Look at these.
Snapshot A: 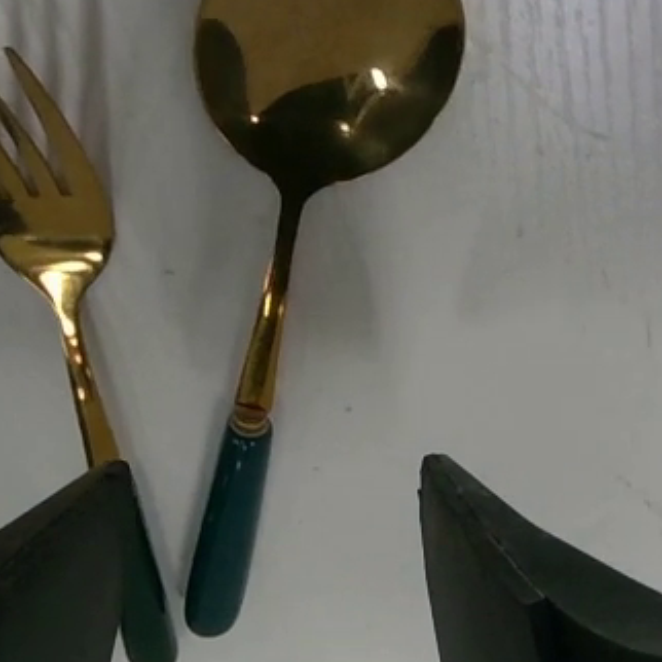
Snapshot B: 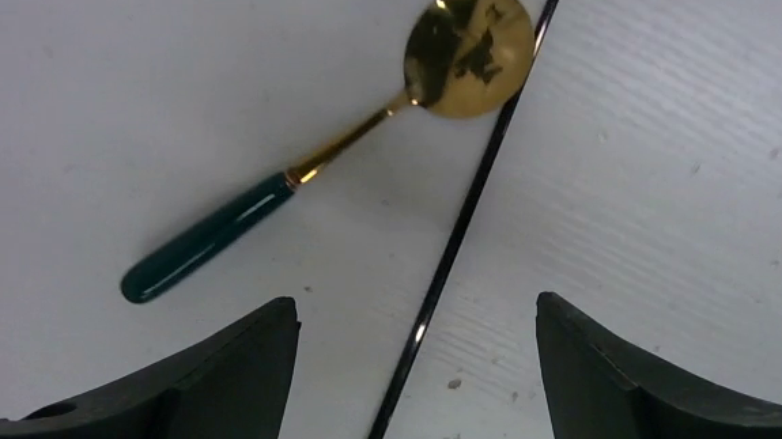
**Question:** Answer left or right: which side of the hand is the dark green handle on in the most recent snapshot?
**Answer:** Left.

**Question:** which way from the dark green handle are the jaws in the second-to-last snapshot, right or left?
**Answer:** Right.

